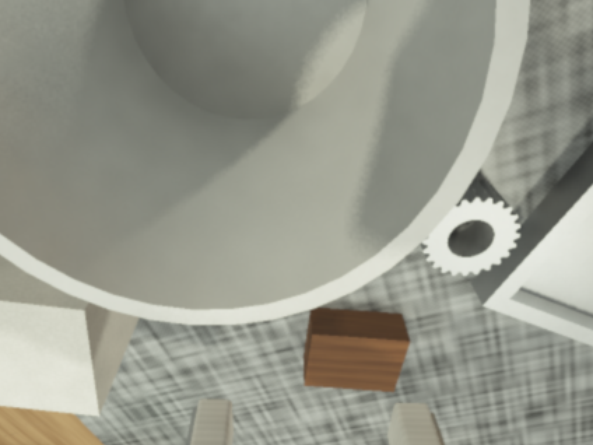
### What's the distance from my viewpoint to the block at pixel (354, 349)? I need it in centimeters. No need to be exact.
17 cm

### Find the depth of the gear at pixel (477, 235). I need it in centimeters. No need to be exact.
15 cm

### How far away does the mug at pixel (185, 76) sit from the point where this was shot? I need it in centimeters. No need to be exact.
13 cm

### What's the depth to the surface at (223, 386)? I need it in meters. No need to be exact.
0.20 m

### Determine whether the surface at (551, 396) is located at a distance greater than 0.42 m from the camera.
No

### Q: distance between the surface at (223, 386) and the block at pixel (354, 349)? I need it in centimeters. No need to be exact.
7 cm

